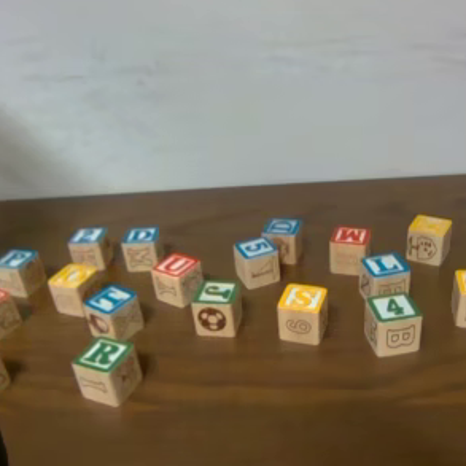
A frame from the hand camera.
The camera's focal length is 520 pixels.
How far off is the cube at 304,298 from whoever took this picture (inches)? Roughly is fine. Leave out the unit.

14

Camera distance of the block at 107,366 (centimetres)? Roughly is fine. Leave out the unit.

32

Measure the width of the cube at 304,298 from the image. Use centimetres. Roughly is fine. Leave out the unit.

3

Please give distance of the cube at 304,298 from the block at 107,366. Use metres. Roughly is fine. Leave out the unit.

0.14

